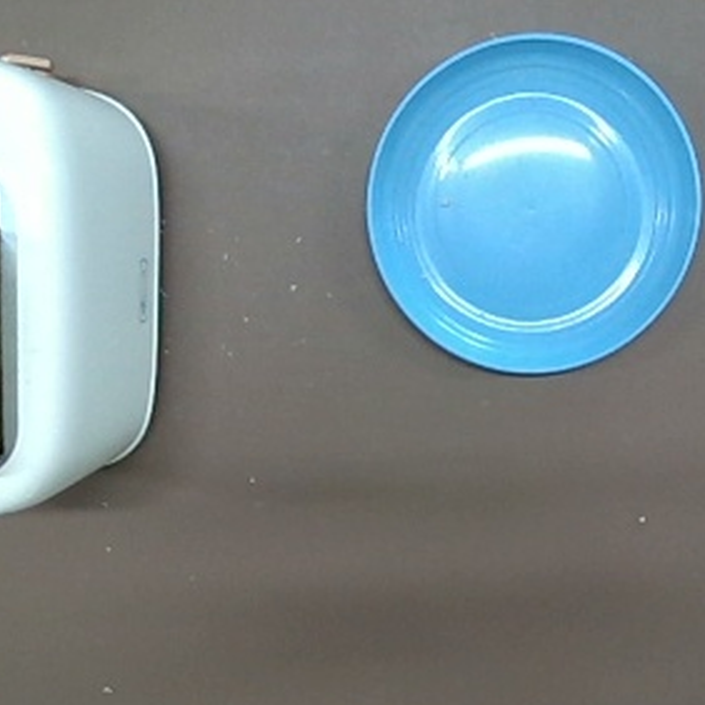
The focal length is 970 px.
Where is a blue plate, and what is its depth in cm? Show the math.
Location: (536, 168)
Edge pixels: (415, 323), (654, 84)
Size in the image = √((654 - 415)² + (323 - 84)²) = 338 px
True size ≈ 19.8 cm
Depth = focal length · true size / size in the image = 970 · 19.8 / 338 = 56.8 cm
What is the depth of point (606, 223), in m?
0.595
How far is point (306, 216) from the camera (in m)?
0.606
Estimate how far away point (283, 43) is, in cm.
58.7
